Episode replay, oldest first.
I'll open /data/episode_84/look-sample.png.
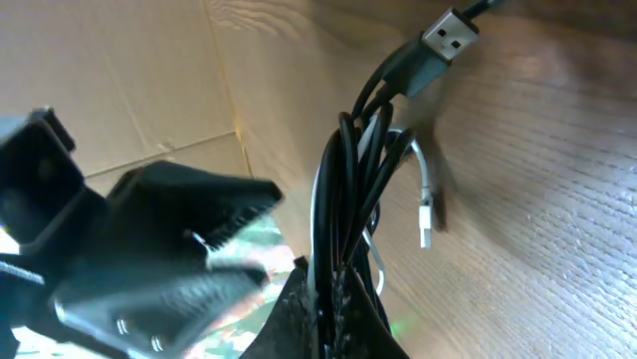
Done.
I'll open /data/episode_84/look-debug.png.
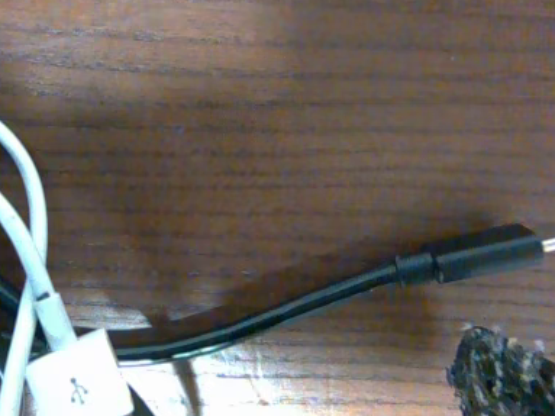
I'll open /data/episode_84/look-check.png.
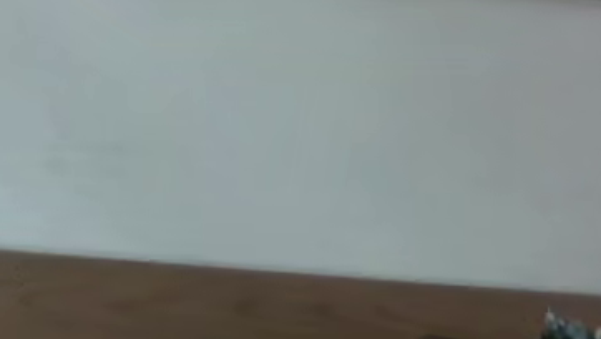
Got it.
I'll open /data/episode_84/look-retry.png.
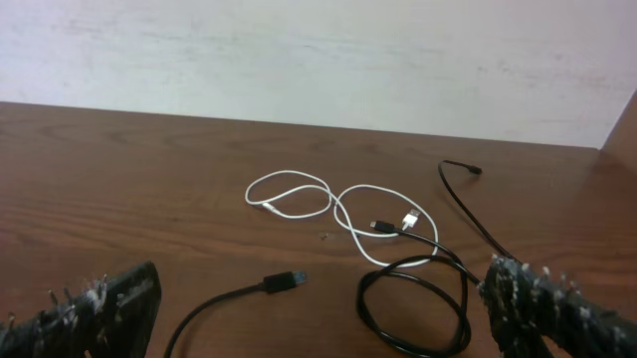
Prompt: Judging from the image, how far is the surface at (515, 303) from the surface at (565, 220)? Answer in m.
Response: 0.440 metres

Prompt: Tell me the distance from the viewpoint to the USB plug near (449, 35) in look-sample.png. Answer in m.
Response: 0.091 metres

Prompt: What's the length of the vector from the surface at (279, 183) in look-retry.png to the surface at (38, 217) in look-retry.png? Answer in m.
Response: 0.268 metres

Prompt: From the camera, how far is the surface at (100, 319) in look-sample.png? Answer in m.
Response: 0.123 metres

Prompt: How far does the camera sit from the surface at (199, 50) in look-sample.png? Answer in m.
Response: 0.701 metres

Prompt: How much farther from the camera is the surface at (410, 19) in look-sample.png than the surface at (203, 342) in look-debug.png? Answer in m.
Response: 0.053 metres

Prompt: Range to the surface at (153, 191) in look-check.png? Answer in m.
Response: 0.640 metres

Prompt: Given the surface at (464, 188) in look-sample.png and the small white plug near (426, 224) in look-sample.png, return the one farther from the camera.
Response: the small white plug near (426, 224) in look-sample.png

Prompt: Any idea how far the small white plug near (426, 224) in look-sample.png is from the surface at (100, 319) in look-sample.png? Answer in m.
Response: 0.158 metres

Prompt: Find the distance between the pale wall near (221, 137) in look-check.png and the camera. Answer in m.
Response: 0.625 metres

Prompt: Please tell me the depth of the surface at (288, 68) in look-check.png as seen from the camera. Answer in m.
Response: 0.607 metres

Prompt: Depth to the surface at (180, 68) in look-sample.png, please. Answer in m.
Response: 0.704 metres

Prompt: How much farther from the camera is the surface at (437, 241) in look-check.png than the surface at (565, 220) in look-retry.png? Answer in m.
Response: 0.270 metres

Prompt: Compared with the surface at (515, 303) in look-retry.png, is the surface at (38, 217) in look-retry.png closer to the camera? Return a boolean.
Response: false

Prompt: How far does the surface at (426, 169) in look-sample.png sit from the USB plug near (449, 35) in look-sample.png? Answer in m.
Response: 0.092 metres

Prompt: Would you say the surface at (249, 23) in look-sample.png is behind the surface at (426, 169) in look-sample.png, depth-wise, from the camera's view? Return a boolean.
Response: true

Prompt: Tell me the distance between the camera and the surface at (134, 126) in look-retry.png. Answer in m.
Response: 0.550 metres

